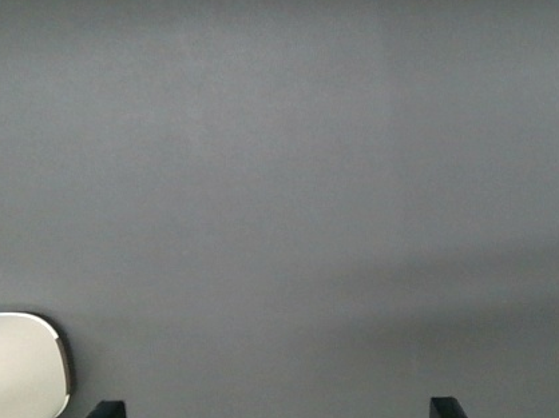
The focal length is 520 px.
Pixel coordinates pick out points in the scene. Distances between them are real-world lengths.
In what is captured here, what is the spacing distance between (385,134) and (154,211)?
0.272 meters

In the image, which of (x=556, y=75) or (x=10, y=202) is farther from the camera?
(x=10, y=202)

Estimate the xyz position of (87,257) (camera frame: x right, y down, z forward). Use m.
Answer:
(-0.219, 0.056, 0.605)

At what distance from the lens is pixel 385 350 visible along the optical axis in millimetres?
594

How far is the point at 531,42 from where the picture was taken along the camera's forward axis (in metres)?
0.548

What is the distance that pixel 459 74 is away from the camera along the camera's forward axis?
556 mm

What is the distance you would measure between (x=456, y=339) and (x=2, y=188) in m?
0.548

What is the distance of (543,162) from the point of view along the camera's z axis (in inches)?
22.03

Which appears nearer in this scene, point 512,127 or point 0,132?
point 512,127

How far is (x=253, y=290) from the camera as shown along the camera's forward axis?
596 millimetres

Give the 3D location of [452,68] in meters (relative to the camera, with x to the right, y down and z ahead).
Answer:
(0.187, -0.151, 0.556)

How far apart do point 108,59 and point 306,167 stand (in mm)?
243

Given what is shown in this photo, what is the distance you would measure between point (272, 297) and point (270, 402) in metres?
0.131

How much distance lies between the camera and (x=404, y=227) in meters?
0.577

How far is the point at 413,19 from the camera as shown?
0.554m

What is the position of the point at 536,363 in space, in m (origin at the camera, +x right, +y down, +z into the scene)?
(0.304, 0.183, 0.583)

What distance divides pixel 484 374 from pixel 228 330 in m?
0.308

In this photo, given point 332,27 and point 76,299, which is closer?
point 332,27

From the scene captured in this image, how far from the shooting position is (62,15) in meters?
0.578

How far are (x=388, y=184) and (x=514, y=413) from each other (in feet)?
1.038

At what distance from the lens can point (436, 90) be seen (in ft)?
1.836
